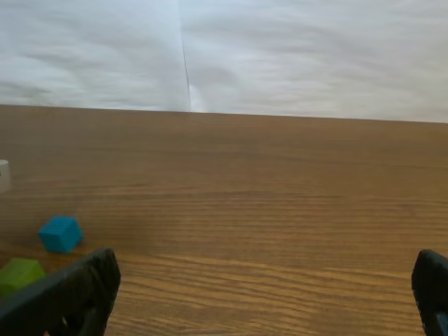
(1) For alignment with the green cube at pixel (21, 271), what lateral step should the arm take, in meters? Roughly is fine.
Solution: left: 0.22
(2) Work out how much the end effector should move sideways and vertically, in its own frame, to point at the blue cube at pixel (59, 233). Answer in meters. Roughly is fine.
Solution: left: 0.22; down: 0.13
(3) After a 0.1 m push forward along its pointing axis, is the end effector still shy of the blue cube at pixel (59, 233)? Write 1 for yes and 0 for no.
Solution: 1
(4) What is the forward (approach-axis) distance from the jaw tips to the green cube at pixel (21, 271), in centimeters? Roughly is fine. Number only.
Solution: 12
